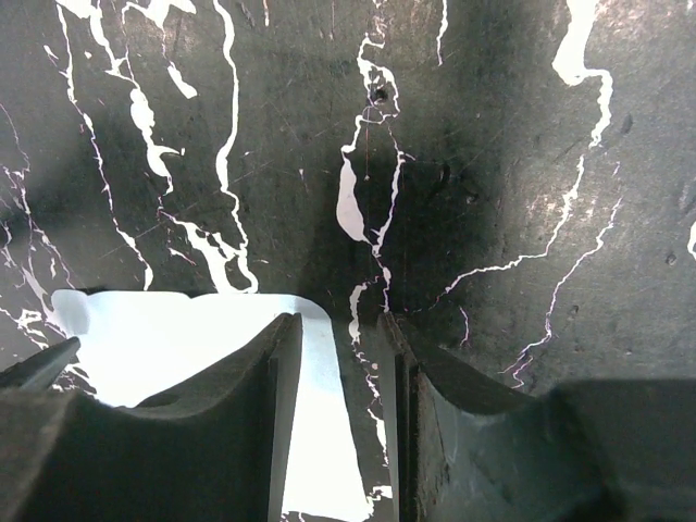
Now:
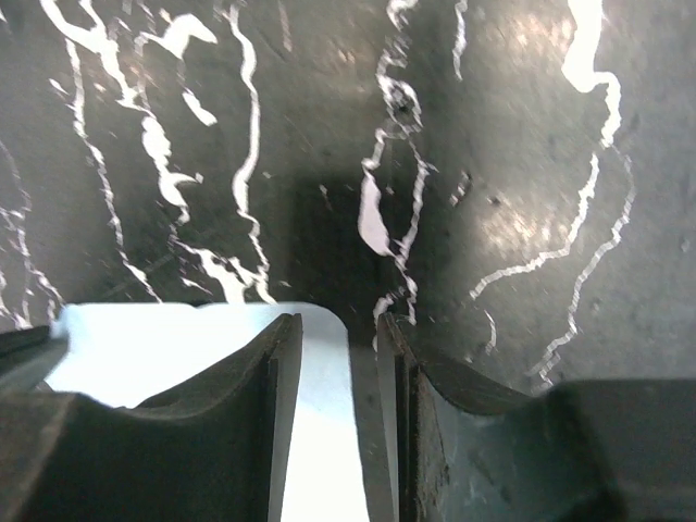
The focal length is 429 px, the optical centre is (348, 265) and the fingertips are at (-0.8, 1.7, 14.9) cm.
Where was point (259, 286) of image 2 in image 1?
[240, 261]
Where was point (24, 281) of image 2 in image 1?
[28, 238]
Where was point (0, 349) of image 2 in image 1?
out of view
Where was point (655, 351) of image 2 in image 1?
[632, 363]
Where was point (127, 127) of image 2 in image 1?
[114, 96]
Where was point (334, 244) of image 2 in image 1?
[311, 227]
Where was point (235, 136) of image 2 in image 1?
[216, 112]
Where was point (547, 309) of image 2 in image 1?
[523, 311]
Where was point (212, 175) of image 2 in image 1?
[195, 149]
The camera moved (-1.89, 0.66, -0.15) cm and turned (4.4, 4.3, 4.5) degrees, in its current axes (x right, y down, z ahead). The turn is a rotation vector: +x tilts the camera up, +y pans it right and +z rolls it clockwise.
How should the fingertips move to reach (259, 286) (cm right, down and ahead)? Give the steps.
Match in image 1: (240, 261)
Lens distortion: small
Without the rotation = (240, 261) rotated by (-4.4, -4.3, -4.5) degrees = (206, 304)
Disparity in x = 206 - 259 = -53 px
Pixels from centre = 206 - 348 = -142 px
Depth = (focal length * move right - pixels from centre * move ahead) / disparity = (429 * (-1.89) - (-142) * (-0.15)) / (-53) = (-810.81 - 21.3) / (-53) = -832.11 / (-53) = 15.7 cm
Right of the camera = (x - centre x) * depth / focal length = (259 - 348) * 15.7 / 429 = -3.3 cm
Down from the camera = (y - centre y) * depth / focal length = (286 - 265) * 15.7 / 429 = 0.8 cm
From the fingertips = (right, down, depth) - fingertips = (-3.3, 0.8, 15.7) - (-0.8, 1.7, 14.9) = (-2.5, -0.9, 0.8) cm
Between the fingers? maybe
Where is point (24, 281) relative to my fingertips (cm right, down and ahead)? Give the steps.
Match in image 1: (28, 238)
Lens distortion: small
Without the rotation = (28, 238) rotated by (-4.4, -4.3, -4.5) degrees = (-25, 298)
Disparity in x = -25 - 24 = -49 px
Pixels from centre = -25 - 348 = -373 px
Depth = (focal length * move right - pixels from centre * move ahead) / disparity = (429 * (-1.89) - (-373) * (-0.15)) / (-49) = (-810.81 - 55.95) / (-49) = -866.76 / (-49) = 17.7 cm
Right of the camera: about -13.6 cm
Down from the camera: about 0.7 cm
From the fingertips = (right, down, depth) - fingertips = (-13.6, 0.7, 17.7) - (-0.8, 1.7, 14.9) = (-12.8, -1.0, 2.8) cm
Between the fingers? no
